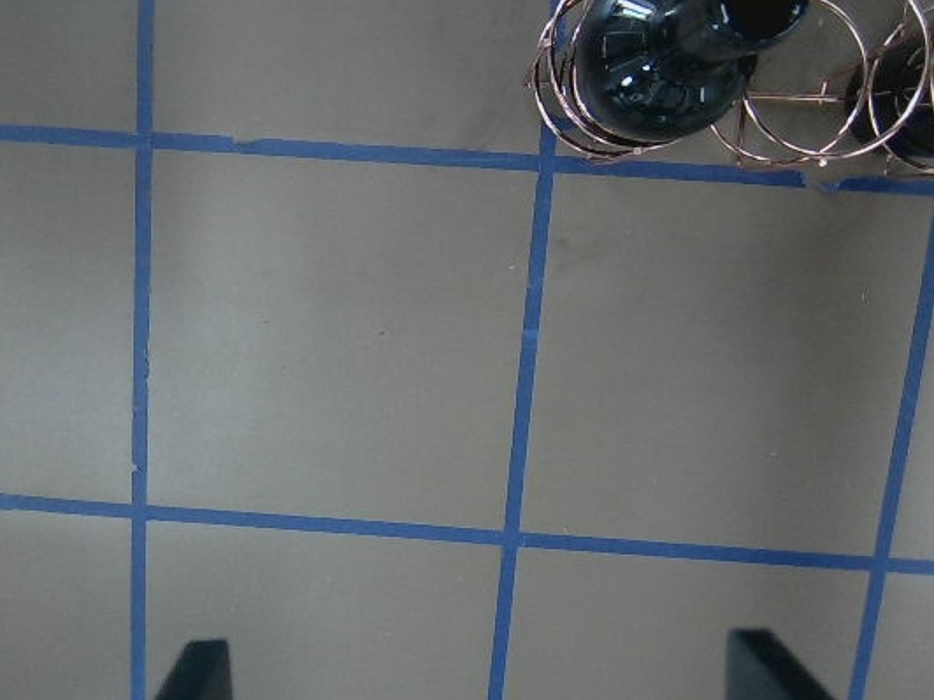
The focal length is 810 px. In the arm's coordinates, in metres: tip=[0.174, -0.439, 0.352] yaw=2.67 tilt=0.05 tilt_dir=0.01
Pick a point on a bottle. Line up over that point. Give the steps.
Bottle: at (673, 35)
Spot straight below the gripper: (459, 378)
Gap right in the picture: about 0.072 m
Gap up in the picture: about 0.151 m
Picture right, in the arm's axes = (cos(yaw), sin(yaw)) = (cos(2.67), sin(2.67)) = (-0.891, 0.454)
Picture up, in the arm's axes = (-sin(yaw), cos(yaw)) = (-0.454, -0.891)
Move = gap right * picture right + gap up * picture up = 0.072 * (-0.891, 0.454) + 0.151 * (-0.454, -0.891) = (-0.133, -0.102) m
Goal = tip + move = (0.174, -0.439) + (-0.133, -0.102) = (0.041, -0.541) m
Distance to move = sqrt((-0.133)^2 + (-0.102)^2) = 0.168 m
Already lined up (within 0.02 m)? 0.168 >= 0.02, so no
